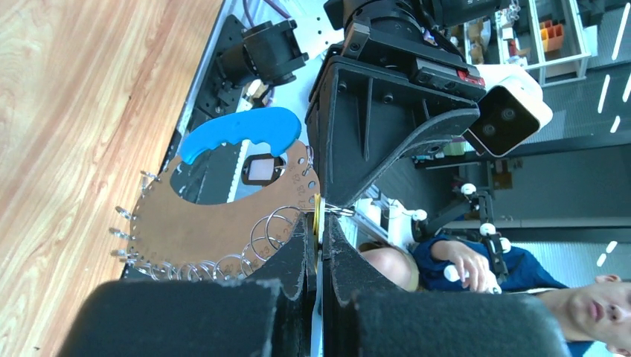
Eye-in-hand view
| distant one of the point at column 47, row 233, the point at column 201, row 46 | The point at column 201, row 46 |
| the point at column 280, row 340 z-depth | 3.8 cm |
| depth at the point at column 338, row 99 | 18.4 cm |
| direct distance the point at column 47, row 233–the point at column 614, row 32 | 502.1 cm |
